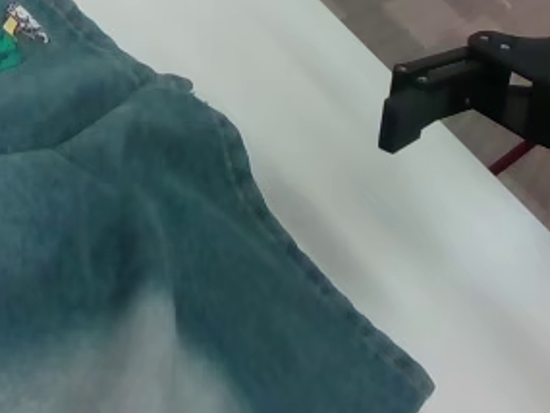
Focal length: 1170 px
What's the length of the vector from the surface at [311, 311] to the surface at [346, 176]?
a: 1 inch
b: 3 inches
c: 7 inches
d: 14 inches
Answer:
c
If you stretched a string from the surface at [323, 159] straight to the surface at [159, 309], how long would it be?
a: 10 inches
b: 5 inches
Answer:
a
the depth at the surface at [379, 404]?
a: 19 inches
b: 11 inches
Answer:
a
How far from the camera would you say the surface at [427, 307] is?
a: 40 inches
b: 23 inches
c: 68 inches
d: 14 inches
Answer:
b
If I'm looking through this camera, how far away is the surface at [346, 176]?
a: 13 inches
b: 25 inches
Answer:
b
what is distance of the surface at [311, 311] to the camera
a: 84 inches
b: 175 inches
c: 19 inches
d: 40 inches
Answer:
c
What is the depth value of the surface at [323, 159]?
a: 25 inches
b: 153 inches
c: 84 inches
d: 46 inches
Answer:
a
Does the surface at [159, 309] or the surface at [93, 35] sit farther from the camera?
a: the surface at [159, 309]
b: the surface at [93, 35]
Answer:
b
